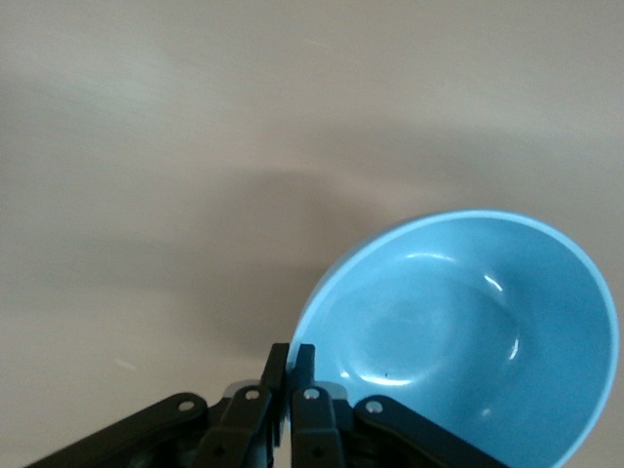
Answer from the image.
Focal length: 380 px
Query: What depth does the camera see pixel (328, 225) at in cm? Roughly is fine.
Result: 25
Query: What's the distance to pixel (33, 452) from the camera position in cm? Roughly is fine.
Result: 29
Query: camera to the blue bowl near (468, 331) distance pls
I need it in cm. Roughly is fine.
Result: 19
Query: Give me the range from the camera to pixel (378, 435). I need it in cm. Roughly is fine.
Result: 10
Query: Find the distance between pixel (300, 57) and the camera. I need it in cm. Roughly is fine.
Result: 22
Query: Depth of pixel (605, 262) from the viewer in cm? Roughly is fine.
Result: 28
